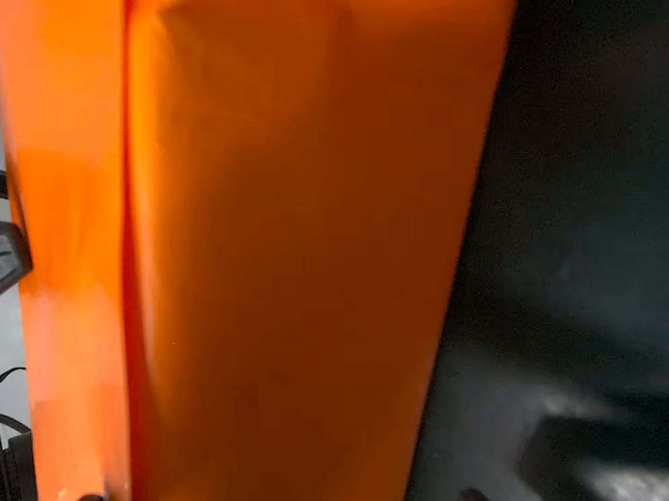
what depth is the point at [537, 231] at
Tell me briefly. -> Roughly 100 mm from the viewpoint.
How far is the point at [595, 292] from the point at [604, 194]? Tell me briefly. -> Just about 17 mm.
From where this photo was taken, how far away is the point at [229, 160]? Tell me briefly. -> I'd estimate 55 mm.
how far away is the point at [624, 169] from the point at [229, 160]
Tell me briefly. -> About 72 mm apart.
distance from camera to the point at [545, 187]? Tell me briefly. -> About 98 mm.
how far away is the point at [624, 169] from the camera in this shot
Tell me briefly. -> The camera is 88 mm from the point at [624, 169].
